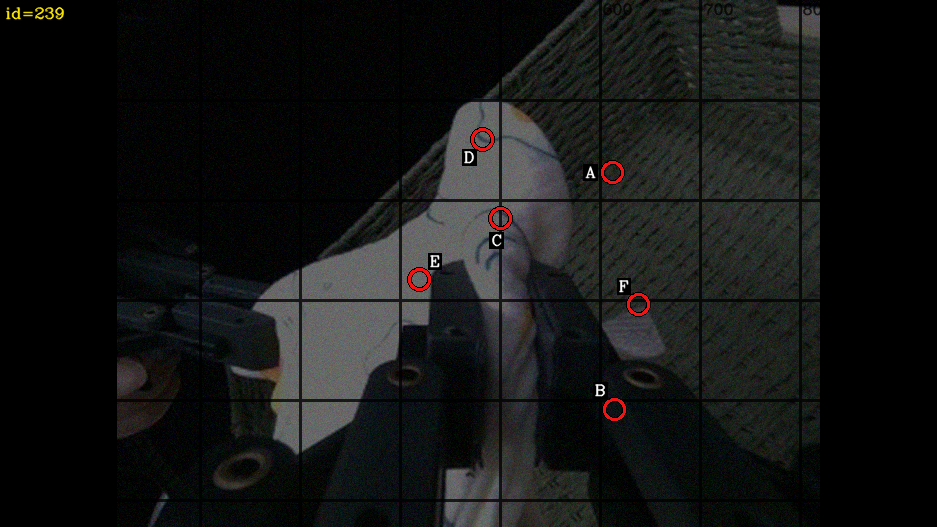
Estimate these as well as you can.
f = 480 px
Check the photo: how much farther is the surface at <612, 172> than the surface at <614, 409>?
roughly 12.2 inches
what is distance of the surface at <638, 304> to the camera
roughly 12.0 inches
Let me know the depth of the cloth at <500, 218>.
roughly 4.4 inches
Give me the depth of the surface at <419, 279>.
roughly 5.2 inches
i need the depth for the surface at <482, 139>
roughly 5.2 inches
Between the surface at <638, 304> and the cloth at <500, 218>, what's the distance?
roughly 8.7 inches
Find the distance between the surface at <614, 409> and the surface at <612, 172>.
roughly 13.2 inches
